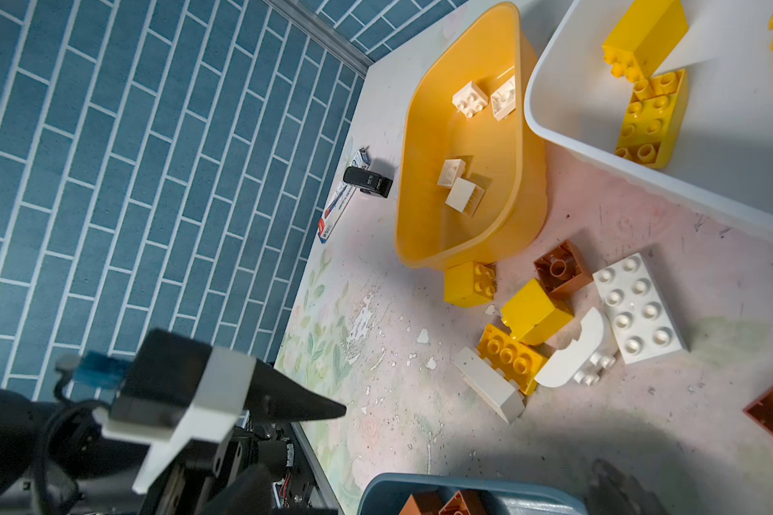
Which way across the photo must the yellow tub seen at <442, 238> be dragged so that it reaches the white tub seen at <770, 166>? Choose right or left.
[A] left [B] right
B

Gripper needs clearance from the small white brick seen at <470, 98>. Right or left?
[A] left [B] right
A

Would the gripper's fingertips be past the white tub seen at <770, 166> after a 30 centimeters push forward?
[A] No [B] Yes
B

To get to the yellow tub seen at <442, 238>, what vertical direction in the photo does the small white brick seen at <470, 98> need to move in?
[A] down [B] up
A

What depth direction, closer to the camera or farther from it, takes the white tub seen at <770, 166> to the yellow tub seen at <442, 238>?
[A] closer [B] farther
B

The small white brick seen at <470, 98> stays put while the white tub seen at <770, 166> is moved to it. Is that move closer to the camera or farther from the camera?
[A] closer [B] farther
B

